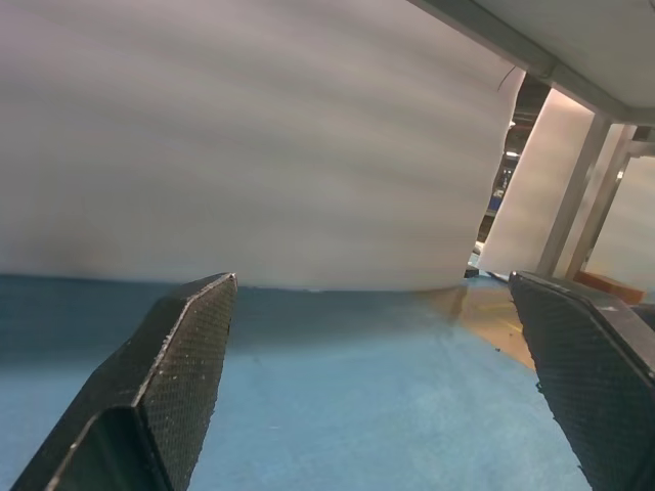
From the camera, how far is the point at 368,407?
1.228 ft

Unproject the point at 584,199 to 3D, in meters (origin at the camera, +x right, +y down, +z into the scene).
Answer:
(0.554, -0.116, 0.865)

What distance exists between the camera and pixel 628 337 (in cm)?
6.7

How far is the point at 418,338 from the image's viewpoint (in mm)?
546

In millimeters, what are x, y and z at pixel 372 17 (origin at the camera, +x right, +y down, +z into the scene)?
(55, -309, 519)

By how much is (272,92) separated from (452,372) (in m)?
0.41

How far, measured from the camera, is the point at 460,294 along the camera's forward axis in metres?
0.81

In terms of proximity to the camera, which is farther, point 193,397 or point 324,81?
point 324,81

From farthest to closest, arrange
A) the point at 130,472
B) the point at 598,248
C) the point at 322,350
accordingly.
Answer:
the point at 598,248 > the point at 322,350 > the point at 130,472

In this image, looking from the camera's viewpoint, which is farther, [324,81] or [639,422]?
[324,81]

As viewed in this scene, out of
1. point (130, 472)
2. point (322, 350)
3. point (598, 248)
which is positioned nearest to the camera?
point (130, 472)

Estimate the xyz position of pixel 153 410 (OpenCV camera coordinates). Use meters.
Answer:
(-0.028, 0.025, 0.062)

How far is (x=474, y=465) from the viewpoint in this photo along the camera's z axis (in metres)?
0.33

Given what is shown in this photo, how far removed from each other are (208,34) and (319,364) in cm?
39.0

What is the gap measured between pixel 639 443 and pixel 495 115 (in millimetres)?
723

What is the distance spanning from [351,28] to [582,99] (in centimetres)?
49.4

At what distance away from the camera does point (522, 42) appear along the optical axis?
59.9 centimetres

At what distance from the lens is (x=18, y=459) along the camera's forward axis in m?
0.24

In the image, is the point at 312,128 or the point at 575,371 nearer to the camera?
the point at 575,371

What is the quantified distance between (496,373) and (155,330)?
0.51 metres

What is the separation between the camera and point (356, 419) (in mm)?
352

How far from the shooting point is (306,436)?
1.045 ft

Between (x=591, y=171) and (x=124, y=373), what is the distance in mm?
997
